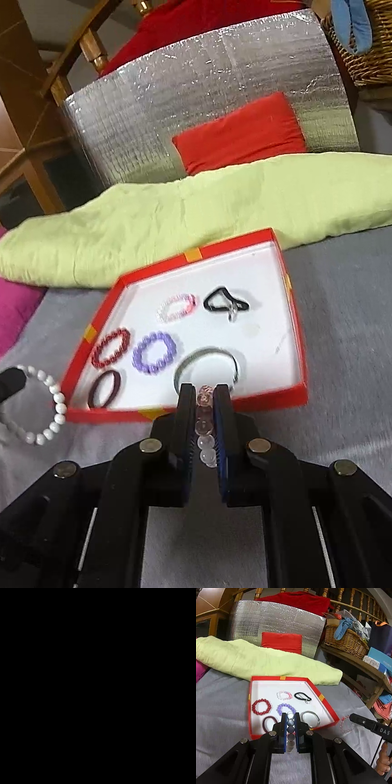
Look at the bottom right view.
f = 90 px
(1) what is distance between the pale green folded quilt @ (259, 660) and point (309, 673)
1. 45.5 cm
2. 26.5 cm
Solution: 2
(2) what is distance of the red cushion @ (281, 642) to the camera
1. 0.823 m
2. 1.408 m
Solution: 1
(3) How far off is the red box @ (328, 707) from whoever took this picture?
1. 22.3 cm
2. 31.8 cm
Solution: 2
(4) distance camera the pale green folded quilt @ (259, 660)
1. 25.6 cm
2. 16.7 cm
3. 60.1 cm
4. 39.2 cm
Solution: 4
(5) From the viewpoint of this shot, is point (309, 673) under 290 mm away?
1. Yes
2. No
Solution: 2
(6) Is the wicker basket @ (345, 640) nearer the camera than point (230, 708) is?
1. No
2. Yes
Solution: 1
